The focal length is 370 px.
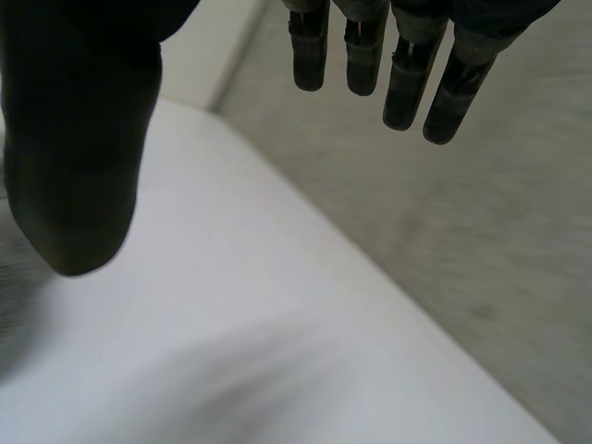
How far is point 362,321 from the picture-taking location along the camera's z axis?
0.52 meters

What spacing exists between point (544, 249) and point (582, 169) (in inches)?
4.84

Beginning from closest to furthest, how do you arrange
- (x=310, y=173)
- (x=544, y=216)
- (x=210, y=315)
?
1. (x=210, y=315)
2. (x=544, y=216)
3. (x=310, y=173)

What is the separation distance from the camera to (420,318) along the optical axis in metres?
0.61

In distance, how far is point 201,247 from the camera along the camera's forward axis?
470 millimetres

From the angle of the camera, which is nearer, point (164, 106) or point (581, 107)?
point (581, 107)

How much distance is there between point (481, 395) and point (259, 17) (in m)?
0.90

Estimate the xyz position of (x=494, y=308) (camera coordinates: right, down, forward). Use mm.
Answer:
(322, 143, 577)

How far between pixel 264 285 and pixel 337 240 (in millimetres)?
259

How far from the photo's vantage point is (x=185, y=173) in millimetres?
606

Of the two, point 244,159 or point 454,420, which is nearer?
point 454,420

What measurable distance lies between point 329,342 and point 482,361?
30.6 cm

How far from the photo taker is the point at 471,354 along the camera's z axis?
59.6 centimetres

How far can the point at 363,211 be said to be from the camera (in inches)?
28.05

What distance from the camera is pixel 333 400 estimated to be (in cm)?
38.3

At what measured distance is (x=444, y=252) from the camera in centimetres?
62.2

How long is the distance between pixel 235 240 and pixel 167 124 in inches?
13.85

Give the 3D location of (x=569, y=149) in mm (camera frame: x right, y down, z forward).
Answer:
(397, -100, 517)

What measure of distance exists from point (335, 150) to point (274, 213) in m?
0.20

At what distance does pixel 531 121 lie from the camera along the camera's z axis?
1.787 ft

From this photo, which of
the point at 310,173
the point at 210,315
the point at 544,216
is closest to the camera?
the point at 210,315

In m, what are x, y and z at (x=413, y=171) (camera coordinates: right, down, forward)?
(0.217, -0.085, 0.653)

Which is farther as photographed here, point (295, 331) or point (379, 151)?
point (379, 151)
